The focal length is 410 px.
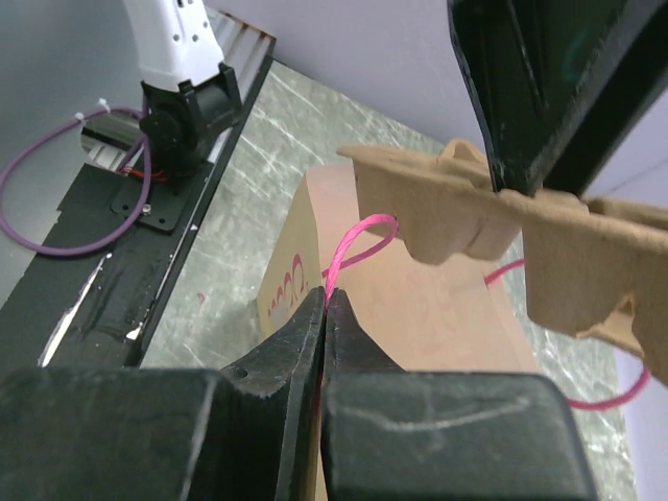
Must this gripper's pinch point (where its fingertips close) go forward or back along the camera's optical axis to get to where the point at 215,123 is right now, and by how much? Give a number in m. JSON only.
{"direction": "forward", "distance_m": 0.263}

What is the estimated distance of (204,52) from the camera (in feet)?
1.212

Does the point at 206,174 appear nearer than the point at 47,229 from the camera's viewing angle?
No

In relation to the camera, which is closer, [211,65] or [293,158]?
[211,65]

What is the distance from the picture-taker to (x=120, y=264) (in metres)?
0.430

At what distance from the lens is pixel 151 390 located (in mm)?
33

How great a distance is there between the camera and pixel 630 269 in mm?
111

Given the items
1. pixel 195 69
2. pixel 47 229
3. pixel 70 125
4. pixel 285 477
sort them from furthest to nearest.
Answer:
pixel 70 125
pixel 47 229
pixel 195 69
pixel 285 477

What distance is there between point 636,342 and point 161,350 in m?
0.407

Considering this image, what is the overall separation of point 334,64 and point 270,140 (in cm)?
20.3

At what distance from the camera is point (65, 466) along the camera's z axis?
0.097 ft

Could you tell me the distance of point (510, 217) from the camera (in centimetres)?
13.6

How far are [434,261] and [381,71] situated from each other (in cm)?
56.9

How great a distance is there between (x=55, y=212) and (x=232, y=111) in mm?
212

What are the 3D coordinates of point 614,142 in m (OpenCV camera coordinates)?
(0.107, -0.042, 0.159)

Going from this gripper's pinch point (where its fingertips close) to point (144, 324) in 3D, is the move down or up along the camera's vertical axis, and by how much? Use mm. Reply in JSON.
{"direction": "down", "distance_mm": 59}

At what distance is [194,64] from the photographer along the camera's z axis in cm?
36.5

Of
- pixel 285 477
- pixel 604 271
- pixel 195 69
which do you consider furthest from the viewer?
pixel 195 69

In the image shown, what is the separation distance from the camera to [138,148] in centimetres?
48.9

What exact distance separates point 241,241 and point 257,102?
232 mm

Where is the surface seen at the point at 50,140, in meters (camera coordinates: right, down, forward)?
(-0.324, -0.120, 0.451)

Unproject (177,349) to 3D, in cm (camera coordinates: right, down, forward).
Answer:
(-17.0, 10.4, 42.2)

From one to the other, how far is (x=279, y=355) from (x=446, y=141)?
2.517 feet

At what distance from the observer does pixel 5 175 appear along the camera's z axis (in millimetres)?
415

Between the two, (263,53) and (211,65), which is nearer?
(211,65)

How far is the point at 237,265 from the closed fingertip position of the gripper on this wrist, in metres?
0.358

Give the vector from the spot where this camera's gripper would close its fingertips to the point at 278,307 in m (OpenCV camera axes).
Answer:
(-0.054, 0.036, 0.233)
